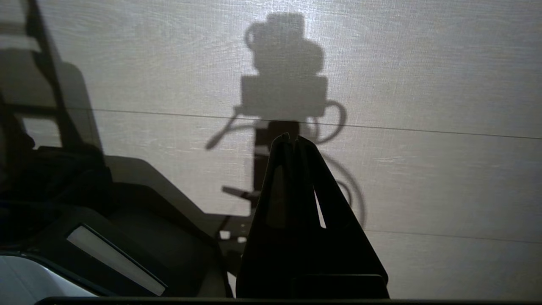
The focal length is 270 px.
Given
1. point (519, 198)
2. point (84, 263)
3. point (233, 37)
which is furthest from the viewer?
point (519, 198)

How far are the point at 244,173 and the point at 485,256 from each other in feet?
1.598

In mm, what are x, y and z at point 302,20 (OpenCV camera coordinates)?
(44, -182, 372)

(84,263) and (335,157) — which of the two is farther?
(335,157)

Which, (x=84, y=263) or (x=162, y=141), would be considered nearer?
(x=84, y=263)

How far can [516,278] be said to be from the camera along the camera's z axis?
53.2 centimetres

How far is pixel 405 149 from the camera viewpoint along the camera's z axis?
438 millimetres

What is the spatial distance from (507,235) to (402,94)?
13.74 inches

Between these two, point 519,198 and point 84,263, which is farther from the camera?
point 519,198

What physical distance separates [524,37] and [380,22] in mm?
200

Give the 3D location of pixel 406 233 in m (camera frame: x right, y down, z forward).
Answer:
(0.249, 0.148, 0.499)

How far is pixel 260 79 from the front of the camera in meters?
0.404

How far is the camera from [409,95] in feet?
1.330

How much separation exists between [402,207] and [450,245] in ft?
0.439

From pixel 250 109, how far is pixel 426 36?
10.60 inches

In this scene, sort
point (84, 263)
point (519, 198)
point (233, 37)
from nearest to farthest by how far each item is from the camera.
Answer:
1. point (84, 263)
2. point (233, 37)
3. point (519, 198)

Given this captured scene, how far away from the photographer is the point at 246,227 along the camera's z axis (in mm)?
503

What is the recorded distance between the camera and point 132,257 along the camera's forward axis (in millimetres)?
301

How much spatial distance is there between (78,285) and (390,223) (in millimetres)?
462

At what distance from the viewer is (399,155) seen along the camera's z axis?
44.2 cm

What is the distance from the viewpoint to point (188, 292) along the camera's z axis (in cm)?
33.5

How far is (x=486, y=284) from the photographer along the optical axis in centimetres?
54.0

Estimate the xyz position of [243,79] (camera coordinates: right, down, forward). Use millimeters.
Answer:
(-41, -109, 405)
